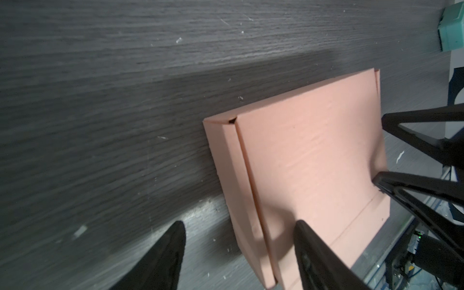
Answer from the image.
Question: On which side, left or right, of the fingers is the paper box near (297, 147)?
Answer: right

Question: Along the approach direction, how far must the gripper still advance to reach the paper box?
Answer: 0.022 m

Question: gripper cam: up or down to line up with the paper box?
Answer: up

